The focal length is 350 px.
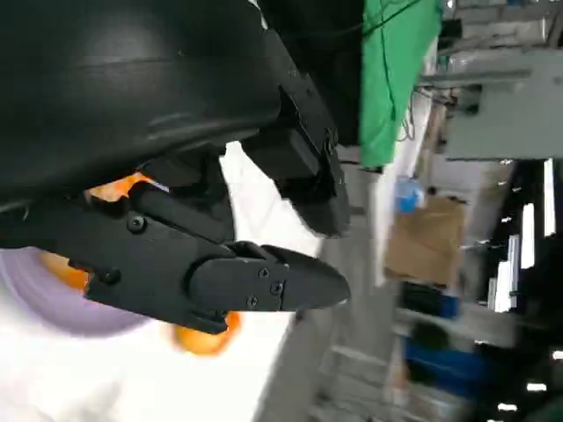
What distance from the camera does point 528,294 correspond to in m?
3.806

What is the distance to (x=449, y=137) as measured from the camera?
1113 mm

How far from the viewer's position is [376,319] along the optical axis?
165.31 inches

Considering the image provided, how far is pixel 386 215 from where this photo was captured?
1.061m

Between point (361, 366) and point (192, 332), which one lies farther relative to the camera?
point (361, 366)

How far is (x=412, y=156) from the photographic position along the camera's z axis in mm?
1336

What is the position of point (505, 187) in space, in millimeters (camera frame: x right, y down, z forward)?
(2733, -309, 4283)

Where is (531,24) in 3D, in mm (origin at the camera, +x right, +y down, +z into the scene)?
(3191, -2459, 4451)

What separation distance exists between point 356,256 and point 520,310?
206.7 centimetres

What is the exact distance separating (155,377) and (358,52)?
2.035 ft

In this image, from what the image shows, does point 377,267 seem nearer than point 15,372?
No

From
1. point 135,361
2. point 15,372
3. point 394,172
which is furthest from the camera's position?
point 394,172

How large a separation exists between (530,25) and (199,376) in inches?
229.69

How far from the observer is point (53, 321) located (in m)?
0.235

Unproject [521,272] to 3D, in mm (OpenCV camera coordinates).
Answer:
(2673, 693, 3900)

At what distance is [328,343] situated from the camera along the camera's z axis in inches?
119.70

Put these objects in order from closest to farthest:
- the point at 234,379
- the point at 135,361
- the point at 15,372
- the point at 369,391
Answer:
1. the point at 15,372
2. the point at 135,361
3. the point at 234,379
4. the point at 369,391

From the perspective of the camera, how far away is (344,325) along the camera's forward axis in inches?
130.06

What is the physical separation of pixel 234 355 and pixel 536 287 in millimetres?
4408

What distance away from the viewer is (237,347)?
0.491 meters

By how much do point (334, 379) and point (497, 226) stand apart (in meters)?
2.688

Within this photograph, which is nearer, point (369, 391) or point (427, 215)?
point (427, 215)

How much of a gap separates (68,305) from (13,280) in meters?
0.048
